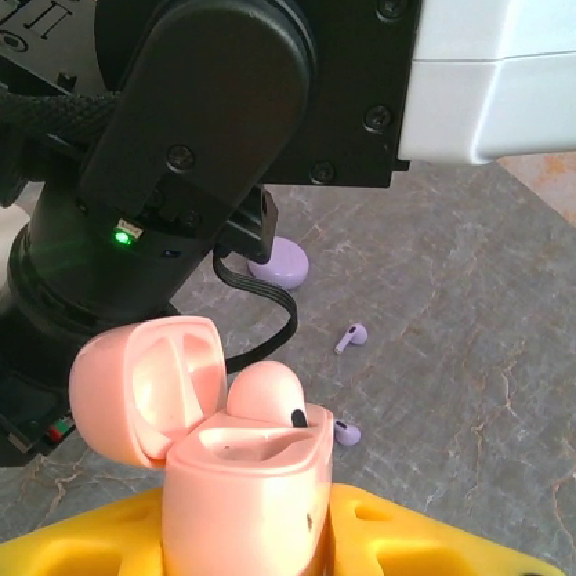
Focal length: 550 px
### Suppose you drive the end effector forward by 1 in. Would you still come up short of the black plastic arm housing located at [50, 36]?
Yes.

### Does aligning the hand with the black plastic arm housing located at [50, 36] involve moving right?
No.

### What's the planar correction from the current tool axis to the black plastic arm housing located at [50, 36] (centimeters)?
left 5.1 / up 7.5

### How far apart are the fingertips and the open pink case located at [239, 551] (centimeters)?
3.0

